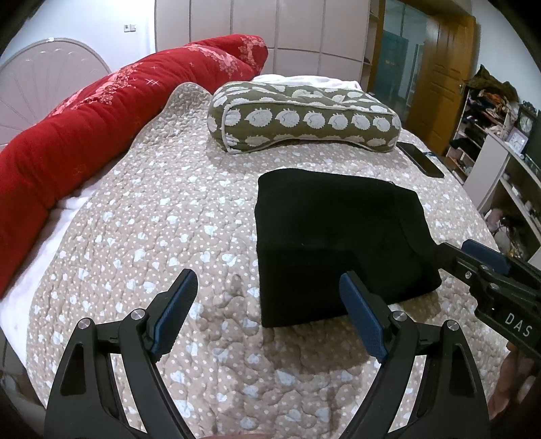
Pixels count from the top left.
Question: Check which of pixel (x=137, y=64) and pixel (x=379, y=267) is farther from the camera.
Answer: Pixel (x=137, y=64)

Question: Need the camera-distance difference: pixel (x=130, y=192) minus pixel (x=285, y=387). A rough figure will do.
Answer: 16 cm

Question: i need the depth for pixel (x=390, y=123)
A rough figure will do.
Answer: 34 cm

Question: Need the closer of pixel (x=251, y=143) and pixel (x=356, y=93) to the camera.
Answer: Pixel (x=251, y=143)

